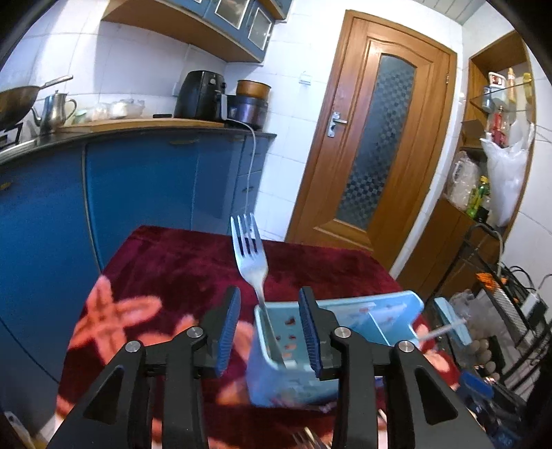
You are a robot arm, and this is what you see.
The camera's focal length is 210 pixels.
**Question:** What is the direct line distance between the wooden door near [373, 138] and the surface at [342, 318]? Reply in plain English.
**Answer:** They're about 1332 millimeters apart.

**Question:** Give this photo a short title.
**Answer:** Gripper and Fork in a Blue Kitchen

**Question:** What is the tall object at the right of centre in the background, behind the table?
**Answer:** A wooden door with a glass panel

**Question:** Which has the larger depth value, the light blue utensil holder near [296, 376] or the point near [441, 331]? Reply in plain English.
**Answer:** The point near [441, 331] is further away.

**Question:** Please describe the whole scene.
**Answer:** A black gripper reaches over a table covered with a dark red patterned cloth, where a light blue container holds some utensils and a silver fork stands upright. Behind the table is a kitchen with blue cabinets, white tiled walls and a wooden door. Shelves with bottles and bags are on the right.

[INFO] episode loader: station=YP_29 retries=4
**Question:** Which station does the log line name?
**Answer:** The log line names station YP_29.

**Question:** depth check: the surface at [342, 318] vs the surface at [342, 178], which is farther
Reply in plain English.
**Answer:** The surface at [342, 178] is deeper.

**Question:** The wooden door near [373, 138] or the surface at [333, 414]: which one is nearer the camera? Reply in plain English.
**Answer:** The surface at [333, 414] sits closer.

